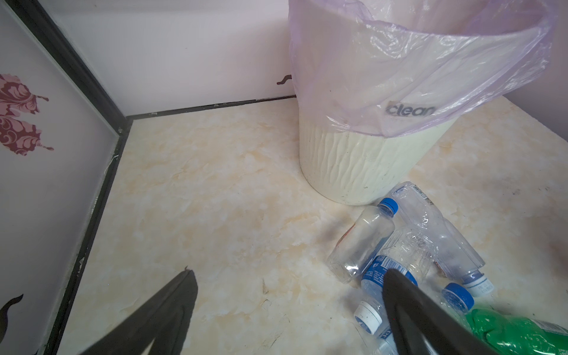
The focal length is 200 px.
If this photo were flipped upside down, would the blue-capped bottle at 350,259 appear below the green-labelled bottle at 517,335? yes
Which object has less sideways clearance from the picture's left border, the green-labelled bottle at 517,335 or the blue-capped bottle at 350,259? the blue-capped bottle
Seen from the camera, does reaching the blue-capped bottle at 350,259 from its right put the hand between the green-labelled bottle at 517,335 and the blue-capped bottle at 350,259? yes
